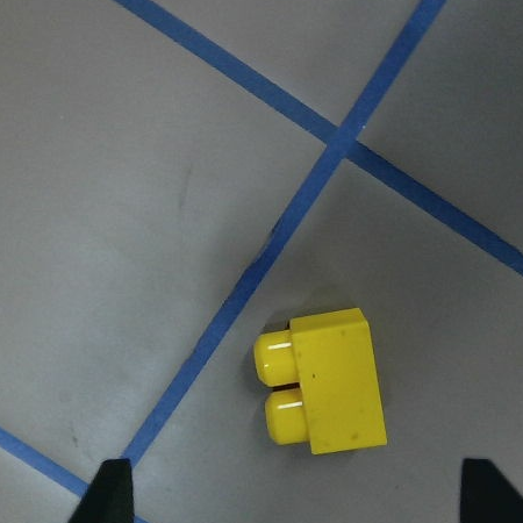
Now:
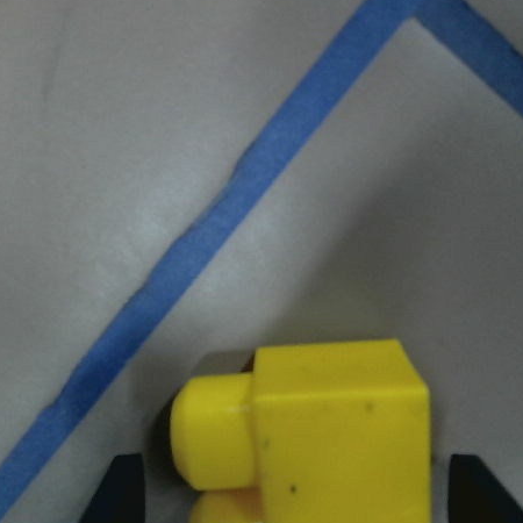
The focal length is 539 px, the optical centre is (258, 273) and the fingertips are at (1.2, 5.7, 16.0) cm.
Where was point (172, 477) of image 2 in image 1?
[253, 393]
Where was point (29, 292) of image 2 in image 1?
[175, 301]
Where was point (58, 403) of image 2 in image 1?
[191, 358]
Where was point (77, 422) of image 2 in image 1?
[202, 368]
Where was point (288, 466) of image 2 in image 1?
[310, 365]
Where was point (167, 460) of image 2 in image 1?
[252, 378]
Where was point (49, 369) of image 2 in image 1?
[186, 340]
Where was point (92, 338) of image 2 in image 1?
[207, 323]
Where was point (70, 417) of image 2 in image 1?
[198, 365]
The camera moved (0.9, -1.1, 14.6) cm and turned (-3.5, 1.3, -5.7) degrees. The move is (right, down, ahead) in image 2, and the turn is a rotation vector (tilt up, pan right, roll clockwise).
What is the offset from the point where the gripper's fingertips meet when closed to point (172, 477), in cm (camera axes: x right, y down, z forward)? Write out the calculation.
Same point in image 1: (253, 393)
Lens distortion: small
Without the rotation = (253, 393) rotated by (3.5, -1.3, 5.7) degrees = (231, 357)
Disparity in y = 357 - 477 = -120 px
Pixels from centre = 357 - 273 = 84 px
Depth = (focal length · move down - pixels from centre · move ahead) / disparity = (539 · (-1.1) - 84 · 14.6) / (-120) = (-592.9 - 1226.4) / (-120) = -1819.3 / (-120) = 15.2 cm
Right of the camera = (x - centre x) · depth / focal length = (172 - 258) · 15.2 / 539 = -2.4 cm
Down from the camera = (y - centre y) · depth / focal length = (477 - 273) · 15.2 / 539 = 5.8 cm
Offset = (right, down, depth) - fingertips = (-2.4, 5.8, 15.2) - (1.2, 5.7, 16.0) = (-3.6, 0.1, -0.8) cm
Between the fingers? maybe
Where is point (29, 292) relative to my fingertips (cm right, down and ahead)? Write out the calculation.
Same point in image 1: (175, 301)
Lens distortion: small
Without the rotation = (175, 301) rotated by (3.5, -1.3, 5.7) degrees = (162, 259)
Disparity in x = 162 - 29 = 133 px
Pixels from centre = 162 - 258 = -96 px
Depth = (focal length · move right - pixels from centre · move ahead) / disparity = (539 · 0.9 - (-96) · 14.6) / 133 = (485.1 - (-1401.6)) / 133 = 1886.7 / 133 = 14.2 cm
Right of the camera = (x - centre x) · depth / focal length = (29 - 258) · 14.2 / 539 = -6.0 cm
Down from the camera = (y - centre y) · depth / focal length = (292 - 273) · 14.2 / 539 = 0.5 cm
Offset = (right, down, depth) - fingertips = (-6.0, 0.5, 14.2) - (1.2, 5.7, 16.0) = (-7.2, -5.2, -1.8) cm
Between the fingers? no
